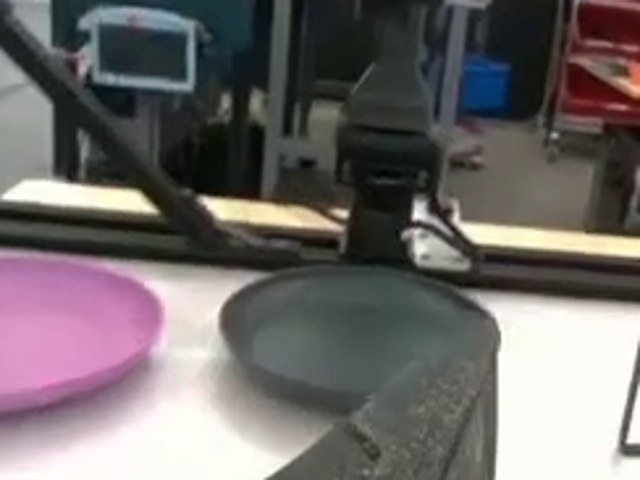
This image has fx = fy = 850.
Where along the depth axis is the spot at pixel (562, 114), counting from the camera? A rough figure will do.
3.5 meters
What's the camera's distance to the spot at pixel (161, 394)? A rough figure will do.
0.5 meters
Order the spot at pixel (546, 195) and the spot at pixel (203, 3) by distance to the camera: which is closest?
the spot at pixel (203, 3)
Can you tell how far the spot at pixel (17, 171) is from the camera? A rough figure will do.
3.1 meters
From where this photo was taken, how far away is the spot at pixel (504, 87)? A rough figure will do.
3.6 meters
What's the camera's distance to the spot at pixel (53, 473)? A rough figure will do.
0.5 meters
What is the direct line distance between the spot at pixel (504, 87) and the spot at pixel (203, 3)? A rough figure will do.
1.6 meters
